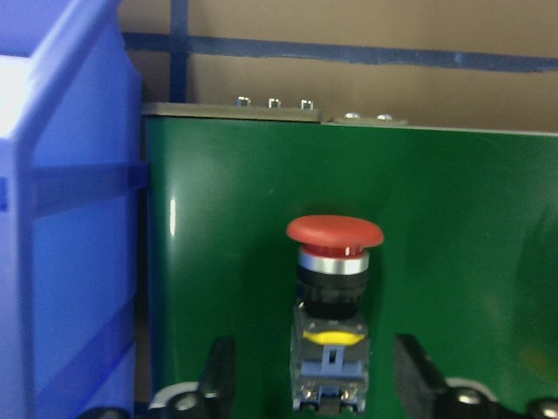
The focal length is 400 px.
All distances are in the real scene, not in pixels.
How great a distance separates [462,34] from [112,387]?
0.269 meters

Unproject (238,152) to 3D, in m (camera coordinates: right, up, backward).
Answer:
(-0.020, 0.026, -0.183)

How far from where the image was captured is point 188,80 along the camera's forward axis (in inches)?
9.11

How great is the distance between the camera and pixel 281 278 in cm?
19.2

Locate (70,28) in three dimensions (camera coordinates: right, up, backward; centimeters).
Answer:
(-7.5, 6.3, -14.1)

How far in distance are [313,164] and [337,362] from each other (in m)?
0.087

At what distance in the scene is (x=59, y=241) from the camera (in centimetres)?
14.7

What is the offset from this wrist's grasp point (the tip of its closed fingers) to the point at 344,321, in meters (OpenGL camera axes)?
(0.015, 0.009, -0.015)

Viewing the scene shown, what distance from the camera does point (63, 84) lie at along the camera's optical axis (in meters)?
0.136

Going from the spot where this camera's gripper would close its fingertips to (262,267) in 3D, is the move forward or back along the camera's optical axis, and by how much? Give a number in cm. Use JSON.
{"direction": "forward", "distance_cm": 3.1}

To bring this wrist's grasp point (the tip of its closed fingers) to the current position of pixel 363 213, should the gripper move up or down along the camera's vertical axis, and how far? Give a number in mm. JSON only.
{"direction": "up", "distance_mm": 56}

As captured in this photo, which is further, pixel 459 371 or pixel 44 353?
pixel 459 371

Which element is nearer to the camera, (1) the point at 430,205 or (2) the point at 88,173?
(2) the point at 88,173

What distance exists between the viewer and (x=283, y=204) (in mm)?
187

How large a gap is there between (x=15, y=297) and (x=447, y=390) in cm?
13.0

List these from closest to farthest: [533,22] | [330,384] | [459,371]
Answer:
1. [330,384]
2. [459,371]
3. [533,22]

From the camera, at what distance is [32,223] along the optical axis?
12.7cm

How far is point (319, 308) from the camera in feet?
0.575

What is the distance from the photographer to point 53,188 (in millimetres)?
137

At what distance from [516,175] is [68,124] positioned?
0.189 metres

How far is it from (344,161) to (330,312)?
67 mm

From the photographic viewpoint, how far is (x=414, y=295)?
19.4cm

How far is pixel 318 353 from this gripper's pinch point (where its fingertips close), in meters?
0.013

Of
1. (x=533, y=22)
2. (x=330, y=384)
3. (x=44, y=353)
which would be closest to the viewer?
(x=44, y=353)

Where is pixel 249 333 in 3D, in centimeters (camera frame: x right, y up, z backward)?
(-1.6, -6.0, -19.5)

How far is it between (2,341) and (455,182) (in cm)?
18.5
